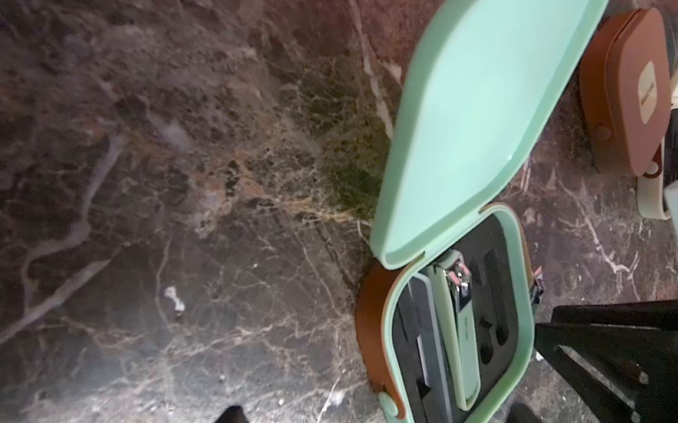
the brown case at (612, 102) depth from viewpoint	10.6 inches
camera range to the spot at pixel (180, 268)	5.3 inches
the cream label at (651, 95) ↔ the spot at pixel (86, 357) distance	15.6 inches
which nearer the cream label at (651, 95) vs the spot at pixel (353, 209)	the spot at pixel (353, 209)
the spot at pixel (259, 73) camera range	5.7 inches
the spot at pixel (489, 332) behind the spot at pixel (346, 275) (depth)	1.9 inches
